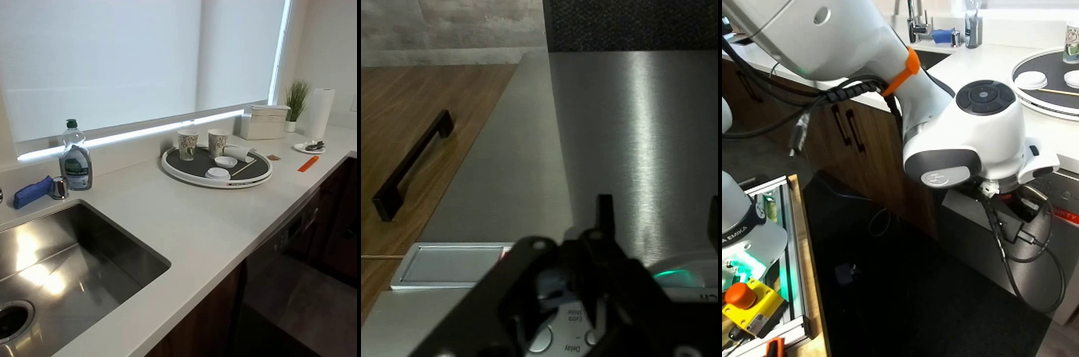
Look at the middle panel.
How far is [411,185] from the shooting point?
502 millimetres

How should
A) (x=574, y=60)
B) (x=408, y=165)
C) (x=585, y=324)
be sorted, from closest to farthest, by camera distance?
(x=585, y=324) < (x=408, y=165) < (x=574, y=60)

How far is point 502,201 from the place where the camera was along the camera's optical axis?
423 mm

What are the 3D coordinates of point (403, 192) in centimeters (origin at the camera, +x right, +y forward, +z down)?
(-16.9, 49.2, 1.8)

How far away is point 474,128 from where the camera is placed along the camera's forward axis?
2.015 ft

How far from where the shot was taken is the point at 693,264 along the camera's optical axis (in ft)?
1.040

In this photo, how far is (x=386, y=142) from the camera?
0.605 meters

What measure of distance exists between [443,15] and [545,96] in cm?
42.0

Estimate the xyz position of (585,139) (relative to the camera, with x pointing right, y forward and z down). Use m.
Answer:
(0.066, 0.510, -0.054)

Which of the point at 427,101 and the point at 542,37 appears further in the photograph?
the point at 542,37

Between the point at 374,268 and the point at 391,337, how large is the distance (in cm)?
11.3

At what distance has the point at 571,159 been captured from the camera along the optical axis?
47.5 centimetres

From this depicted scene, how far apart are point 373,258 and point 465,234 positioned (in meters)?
0.102

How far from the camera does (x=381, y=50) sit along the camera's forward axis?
0.982 metres

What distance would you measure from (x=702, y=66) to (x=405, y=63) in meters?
0.731

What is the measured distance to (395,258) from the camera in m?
0.403

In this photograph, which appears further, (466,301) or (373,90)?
(373,90)

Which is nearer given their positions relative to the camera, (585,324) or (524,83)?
(585,324)

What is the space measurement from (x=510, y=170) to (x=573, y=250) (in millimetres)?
351

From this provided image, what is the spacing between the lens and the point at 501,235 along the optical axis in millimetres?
378

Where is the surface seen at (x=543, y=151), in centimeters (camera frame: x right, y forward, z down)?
(0.6, 49.7, -3.6)

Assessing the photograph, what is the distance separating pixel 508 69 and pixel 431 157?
0.348m

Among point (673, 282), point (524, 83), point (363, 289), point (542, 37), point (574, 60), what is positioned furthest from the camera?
point (542, 37)
